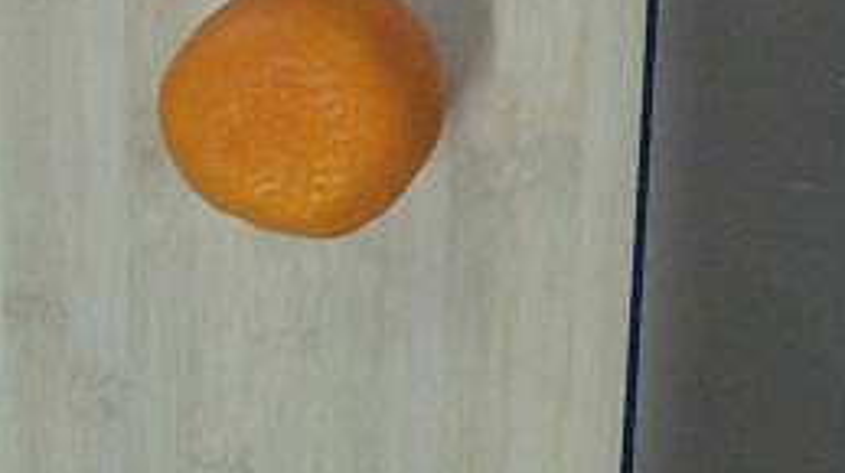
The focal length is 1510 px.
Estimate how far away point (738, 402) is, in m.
0.479
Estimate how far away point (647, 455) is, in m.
0.484
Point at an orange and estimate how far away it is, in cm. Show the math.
Pixel: (301, 106)
Endpoints: (202, 25), (411, 182)
Span in pixels = √((411 - 202)² + (182 - 25)²) = 261 px
Real span ≈ 6.7 cm
Depth = focal length × real span / span in pixels = 1510 × 6.7 / 261 = 38.8 cm
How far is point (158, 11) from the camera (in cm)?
44.4
